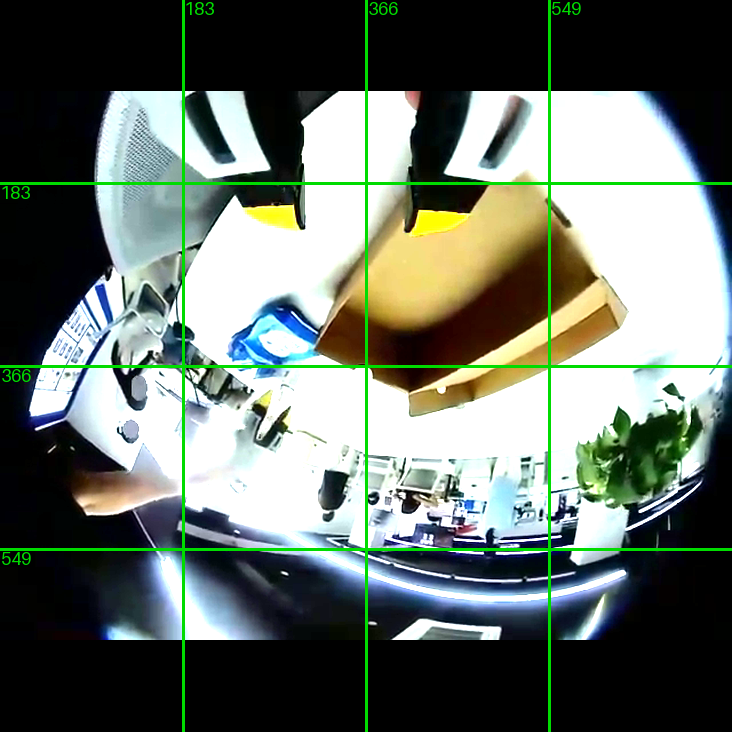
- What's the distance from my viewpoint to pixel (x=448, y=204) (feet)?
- 0.2ft
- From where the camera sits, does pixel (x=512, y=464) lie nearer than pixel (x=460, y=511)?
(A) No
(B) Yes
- (B) Yes
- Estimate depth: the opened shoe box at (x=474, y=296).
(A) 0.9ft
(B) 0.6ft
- (A) 0.9ft
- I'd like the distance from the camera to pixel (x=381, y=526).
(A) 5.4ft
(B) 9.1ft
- (B) 9.1ft
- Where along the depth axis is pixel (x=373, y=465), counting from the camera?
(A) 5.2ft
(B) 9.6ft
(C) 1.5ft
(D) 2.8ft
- (B) 9.6ft
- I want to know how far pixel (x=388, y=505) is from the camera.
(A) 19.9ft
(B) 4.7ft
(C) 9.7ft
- (C) 9.7ft
